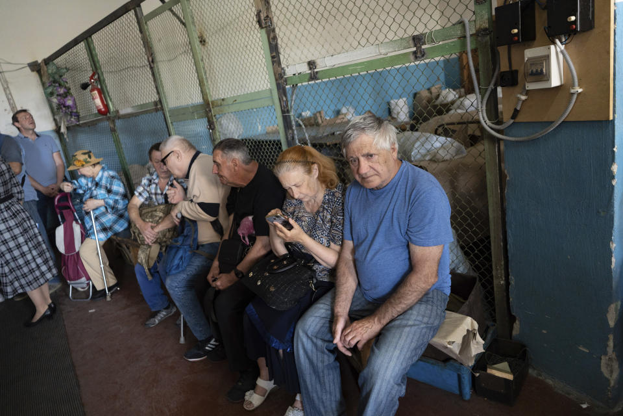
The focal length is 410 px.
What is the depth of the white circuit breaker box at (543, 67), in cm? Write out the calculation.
Edges: (543, 46), (543, 89)
Real span ~ 16.2 cm
Span in pixels = 89 - 46 = 43 px
Depth = focal length * real span / span in pixels = 410 * 16.2 / 43 = 154.5 cm
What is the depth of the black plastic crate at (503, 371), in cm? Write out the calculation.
Edges: (502, 338), (502, 403)
Real span ~ 32.8 cm
Span in pixels = 403 - 338 = 65 px
Depth = focal length * real span / span in pixels = 410 * 32.8 / 65 = 206.9 cm
